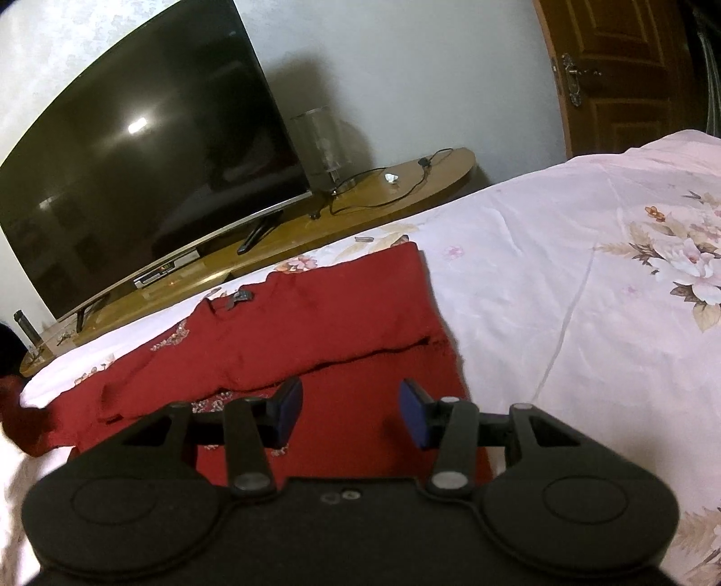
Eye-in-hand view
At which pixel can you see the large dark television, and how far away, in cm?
x=149, y=180, 77 cm
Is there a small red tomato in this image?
no
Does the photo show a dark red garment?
yes
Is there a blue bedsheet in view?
no
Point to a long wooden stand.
x=387, y=189
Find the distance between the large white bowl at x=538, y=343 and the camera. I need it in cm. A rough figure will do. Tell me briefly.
I can't find the large white bowl in this picture.
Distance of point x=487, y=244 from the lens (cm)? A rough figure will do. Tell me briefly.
The camera is 35 cm from point x=487, y=244.
